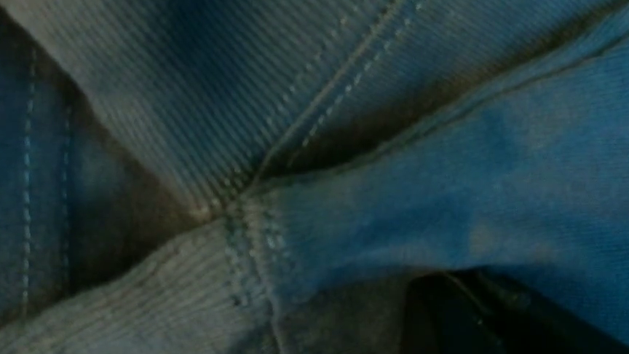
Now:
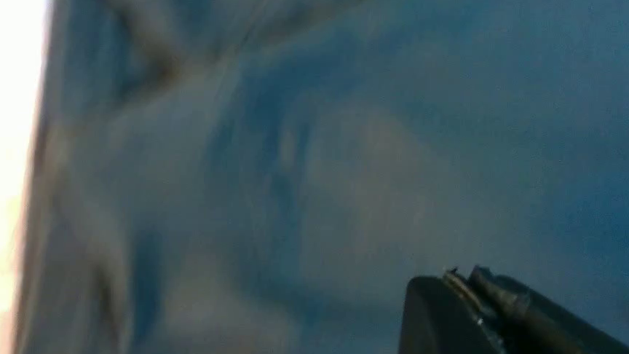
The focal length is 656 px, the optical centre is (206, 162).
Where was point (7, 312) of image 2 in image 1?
out of view
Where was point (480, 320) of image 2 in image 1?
on the gripper
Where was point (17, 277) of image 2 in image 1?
out of view
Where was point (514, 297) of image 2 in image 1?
on the gripper
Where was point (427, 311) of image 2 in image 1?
on the gripper
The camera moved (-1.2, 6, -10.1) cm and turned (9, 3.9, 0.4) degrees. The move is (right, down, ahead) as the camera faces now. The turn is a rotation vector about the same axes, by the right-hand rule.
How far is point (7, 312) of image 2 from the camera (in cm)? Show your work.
In image 1: out of view, so can't triangulate
Estimated depth ≈ 21.4 cm
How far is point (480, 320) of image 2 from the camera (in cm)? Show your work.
In image 1: it moves with the camera, so can't triangulate
Estimated depth ≈ 9.9 cm
